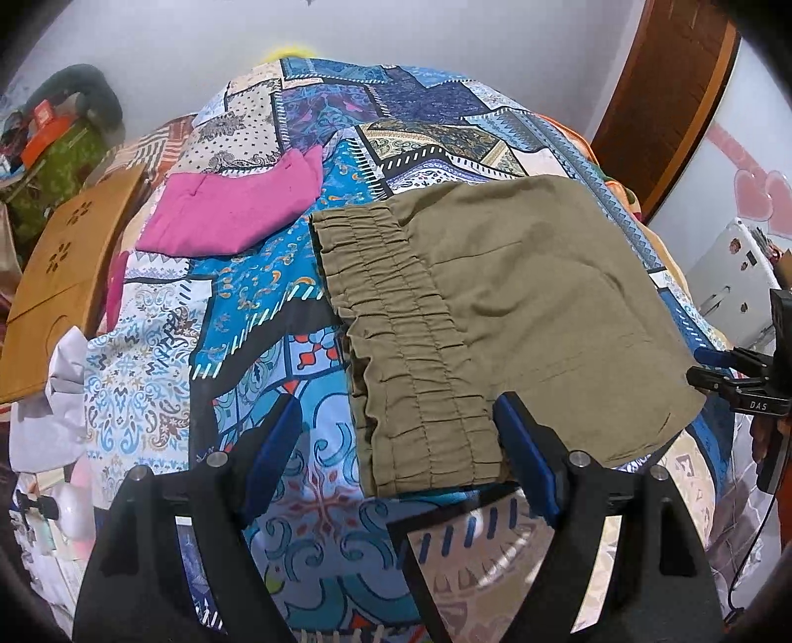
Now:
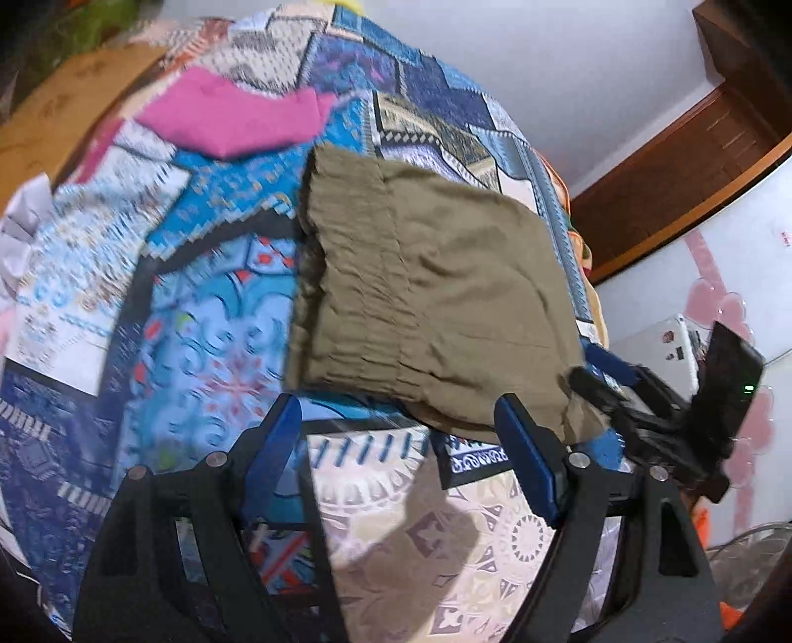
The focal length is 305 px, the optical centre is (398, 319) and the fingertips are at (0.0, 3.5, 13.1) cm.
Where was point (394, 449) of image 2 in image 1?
[501, 521]
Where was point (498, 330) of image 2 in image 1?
[580, 350]
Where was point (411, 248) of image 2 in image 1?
[458, 297]
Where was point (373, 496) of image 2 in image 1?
[488, 573]
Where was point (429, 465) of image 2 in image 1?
[541, 526]
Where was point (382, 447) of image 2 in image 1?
[488, 523]
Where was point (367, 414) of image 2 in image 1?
[463, 495]
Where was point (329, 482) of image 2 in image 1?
[440, 573]
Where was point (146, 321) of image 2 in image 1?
[219, 446]
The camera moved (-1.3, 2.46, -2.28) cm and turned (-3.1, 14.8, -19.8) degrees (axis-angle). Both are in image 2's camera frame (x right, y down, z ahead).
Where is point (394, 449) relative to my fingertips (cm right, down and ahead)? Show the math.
Same point in image 1: (501, 521)
Lens distortion: too large to triangulate
Depth by eye ≈ 13.6 cm
Right of the camera ≈ -0.2 cm
Down from the camera ≈ 6.2 cm
From the fingertips = (right, down, depth) − fingertips = (-0.2, 6.2, 13.6) − (0.0, 3.5, 13.1) = (-0.2, 2.7, 0.5) cm
Would the fingertips close on that exact spot? no
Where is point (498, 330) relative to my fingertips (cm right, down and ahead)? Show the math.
Same point in image 1: (580, 350)
Lens distortion: too large to triangulate
Depth by eye ≈ 18.7 cm
Right of the camera ≈ 6.4 cm
Down from the camera ≈ 0.7 cm
From the fingertips = (right, down, depth) − fingertips = (6.4, 0.7, 18.7) − (0.0, 3.5, 13.1) = (6.4, -2.8, 5.6) cm
Would the fingertips close on that exact spot? no
